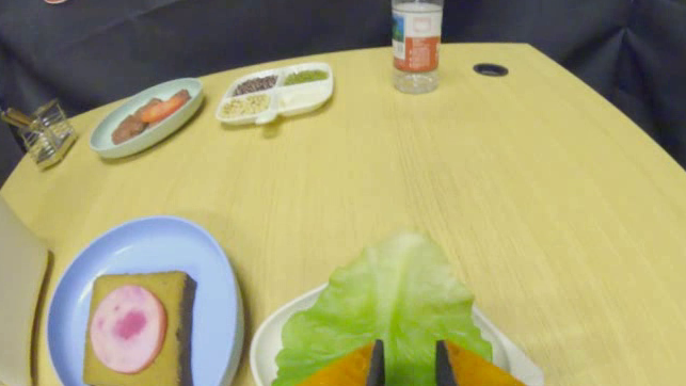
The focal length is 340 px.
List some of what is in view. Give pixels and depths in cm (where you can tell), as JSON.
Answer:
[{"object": "leafy greens", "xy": [393, 305]}, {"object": "water bottle", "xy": [417, 17]}, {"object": "small clear glass holder", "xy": [41, 130]}, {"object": "blue plate", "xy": [148, 326], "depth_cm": 19.3}, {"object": "white tray", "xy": [265, 342], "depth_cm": 19.5}]

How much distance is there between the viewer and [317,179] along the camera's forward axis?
33.2 centimetres

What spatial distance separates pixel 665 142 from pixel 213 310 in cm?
95.1

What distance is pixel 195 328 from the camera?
0.690 ft

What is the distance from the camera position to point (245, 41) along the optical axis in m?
0.68

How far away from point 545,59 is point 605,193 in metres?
0.42

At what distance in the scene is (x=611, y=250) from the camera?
205 mm

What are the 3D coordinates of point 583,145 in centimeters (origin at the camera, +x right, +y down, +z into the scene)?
(26.5, -6.4, 31.4)

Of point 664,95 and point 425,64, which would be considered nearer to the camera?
point 425,64

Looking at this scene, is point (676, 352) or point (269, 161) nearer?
point (676, 352)

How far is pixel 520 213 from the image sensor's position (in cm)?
25.6

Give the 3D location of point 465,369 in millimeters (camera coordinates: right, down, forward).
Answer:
(42, 76, 106)

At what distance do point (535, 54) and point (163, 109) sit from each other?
26.38 inches

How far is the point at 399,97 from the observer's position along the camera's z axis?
443 millimetres

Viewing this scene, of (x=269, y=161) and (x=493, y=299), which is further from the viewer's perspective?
(x=269, y=161)

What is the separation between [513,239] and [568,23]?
2.588ft

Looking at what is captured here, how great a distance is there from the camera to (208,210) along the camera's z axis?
319mm

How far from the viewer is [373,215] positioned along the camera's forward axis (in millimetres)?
284
